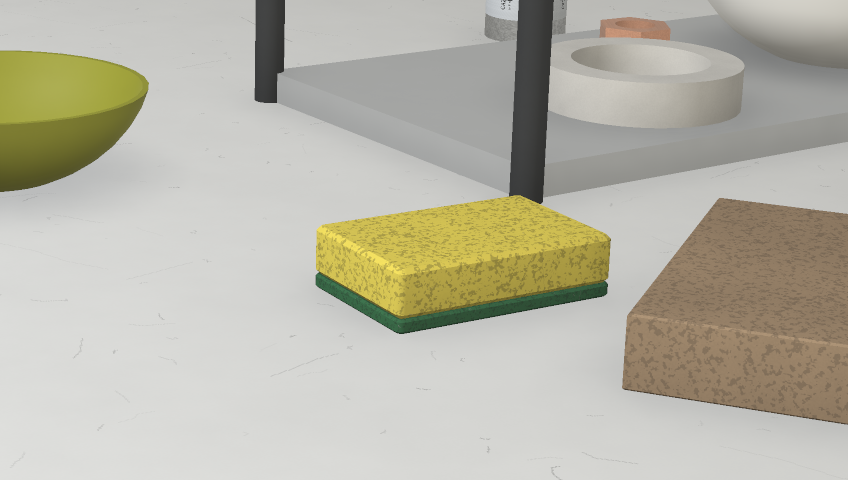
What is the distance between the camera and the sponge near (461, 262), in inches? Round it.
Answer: about 33 in
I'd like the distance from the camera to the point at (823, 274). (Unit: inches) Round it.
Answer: about 32 in
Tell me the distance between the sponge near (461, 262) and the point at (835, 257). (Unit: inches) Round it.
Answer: about 6 in
